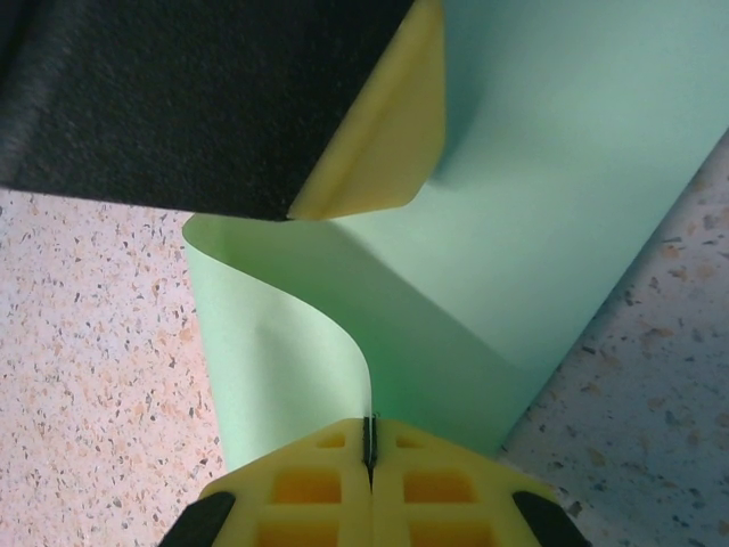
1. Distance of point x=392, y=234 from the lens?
10.6 cm.
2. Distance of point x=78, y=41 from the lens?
4.5 cm.
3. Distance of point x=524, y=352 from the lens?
9.2 cm.
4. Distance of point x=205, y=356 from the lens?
13.3 cm.
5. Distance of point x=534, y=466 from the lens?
9.1 cm.
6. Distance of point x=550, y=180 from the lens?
9.0 cm.
